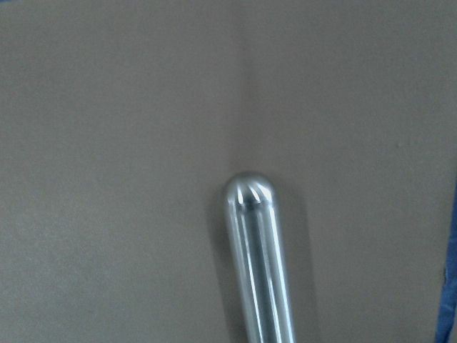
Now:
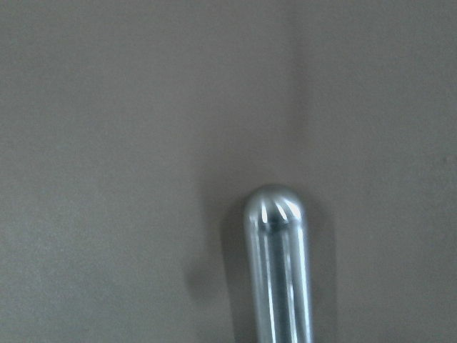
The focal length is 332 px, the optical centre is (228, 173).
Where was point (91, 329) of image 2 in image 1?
[95, 310]
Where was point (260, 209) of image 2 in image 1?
[236, 192]
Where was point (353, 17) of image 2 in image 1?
[308, 25]
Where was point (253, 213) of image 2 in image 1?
[231, 196]
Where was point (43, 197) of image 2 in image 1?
[48, 191]
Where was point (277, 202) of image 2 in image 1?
[250, 185]
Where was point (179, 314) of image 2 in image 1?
[173, 293]
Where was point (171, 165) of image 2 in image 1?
[159, 158]
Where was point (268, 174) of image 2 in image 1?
[244, 163]
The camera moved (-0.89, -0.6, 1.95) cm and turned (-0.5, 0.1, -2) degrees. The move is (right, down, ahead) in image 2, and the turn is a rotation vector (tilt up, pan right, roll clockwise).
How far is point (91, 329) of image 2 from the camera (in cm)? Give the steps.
In image 1: (95, 310)
Lens distortion: small
Without the rotation = (95, 310) rotated by (0.5, -0.1, 2) degrees = (90, 302)
Disparity in y = 302 - 329 = -27 px
Pixels from centre = 302 - 173 = 129 px
Depth = (focal length * move down - pixels from centre * move ahead) / disparity = (332 * (-0.6) - 129 * 1.95) / (-27) = (-199.2 - 251.55) / (-27) = -450.75 / (-27) = 16.7 cm
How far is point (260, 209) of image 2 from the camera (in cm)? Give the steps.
In image 1: (236, 192)
Lens distortion: small
Without the rotation = (236, 192) rotated by (0.5, -0.1, 2) degrees = (235, 189)
Disparity in x = 235 - 260 = -25 px
Pixels from centre = 235 - 228 = 7 px
Depth = (focal length * move right - pixels from centre * move ahead) / disparity = (332 * (-0.89) - 7 * 1.95) / (-25) = (-295.48 - 13.65) / (-25) = -309.13 / (-25) = 12.4 cm
